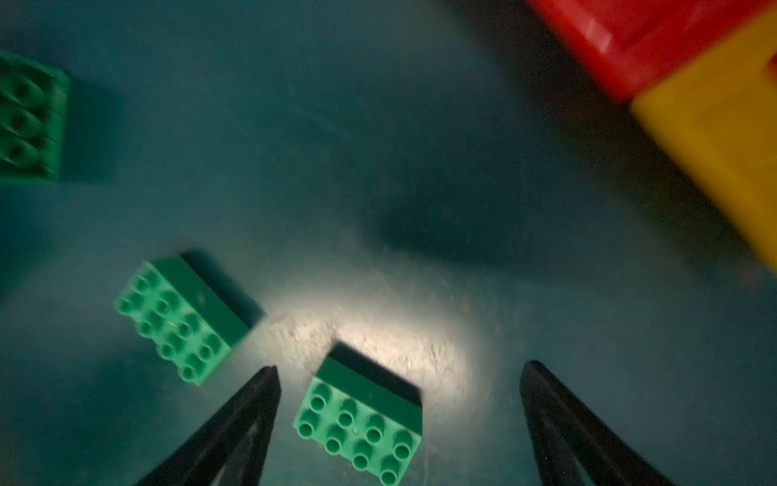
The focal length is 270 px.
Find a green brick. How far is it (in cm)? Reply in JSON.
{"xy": [354, 417], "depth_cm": 14.4}
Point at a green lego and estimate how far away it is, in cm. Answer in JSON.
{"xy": [179, 314], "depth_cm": 15.2}
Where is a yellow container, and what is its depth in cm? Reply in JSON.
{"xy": [708, 114], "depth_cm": 9.4}
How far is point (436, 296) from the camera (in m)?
0.154
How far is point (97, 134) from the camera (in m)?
0.166
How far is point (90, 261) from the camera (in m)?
0.177
